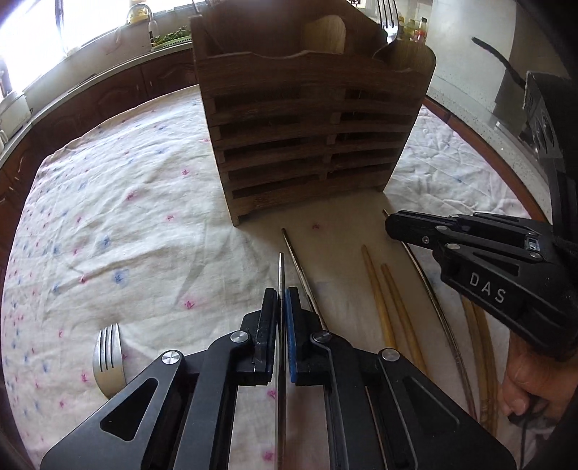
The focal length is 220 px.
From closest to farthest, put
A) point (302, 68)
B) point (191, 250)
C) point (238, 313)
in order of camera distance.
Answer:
point (302, 68)
point (238, 313)
point (191, 250)

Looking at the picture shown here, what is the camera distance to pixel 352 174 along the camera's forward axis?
158 millimetres

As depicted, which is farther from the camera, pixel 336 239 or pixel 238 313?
pixel 336 239

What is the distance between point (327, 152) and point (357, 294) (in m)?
0.093

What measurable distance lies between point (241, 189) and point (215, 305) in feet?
0.242

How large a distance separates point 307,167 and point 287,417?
0.151 m

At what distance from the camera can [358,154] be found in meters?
0.143

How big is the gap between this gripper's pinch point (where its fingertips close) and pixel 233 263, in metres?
0.037

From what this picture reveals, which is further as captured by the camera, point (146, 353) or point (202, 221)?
point (202, 221)

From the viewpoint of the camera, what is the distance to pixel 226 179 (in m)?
0.126

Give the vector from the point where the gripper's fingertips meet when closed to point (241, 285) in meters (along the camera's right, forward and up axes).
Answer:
(-0.022, 0.006, 0.005)

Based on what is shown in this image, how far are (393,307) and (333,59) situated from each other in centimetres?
15.0

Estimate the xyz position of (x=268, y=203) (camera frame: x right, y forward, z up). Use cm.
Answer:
(-0.7, 15.6, 2.4)

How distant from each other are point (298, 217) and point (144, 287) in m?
0.123

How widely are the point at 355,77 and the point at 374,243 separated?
0.376ft

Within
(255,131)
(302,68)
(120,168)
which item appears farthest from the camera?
(120,168)

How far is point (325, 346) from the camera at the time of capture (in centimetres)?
7.1

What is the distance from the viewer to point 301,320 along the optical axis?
0.087 m

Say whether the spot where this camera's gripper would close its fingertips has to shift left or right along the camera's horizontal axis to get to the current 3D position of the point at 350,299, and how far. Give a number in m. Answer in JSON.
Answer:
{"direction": "right", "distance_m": 0.046}

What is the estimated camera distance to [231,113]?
0.304ft

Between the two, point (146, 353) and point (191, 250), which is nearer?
point (146, 353)

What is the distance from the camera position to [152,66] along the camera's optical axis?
67.2cm

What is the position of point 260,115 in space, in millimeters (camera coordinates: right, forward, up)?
(-9, 99, 60)

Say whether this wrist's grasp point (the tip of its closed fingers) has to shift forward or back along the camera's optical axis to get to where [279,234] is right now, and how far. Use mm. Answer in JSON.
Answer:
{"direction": "forward", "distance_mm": 28}

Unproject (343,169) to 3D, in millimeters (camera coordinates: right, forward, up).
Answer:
(47, 150, 49)

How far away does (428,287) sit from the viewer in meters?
0.136

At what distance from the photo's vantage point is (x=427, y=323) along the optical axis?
0.398 feet
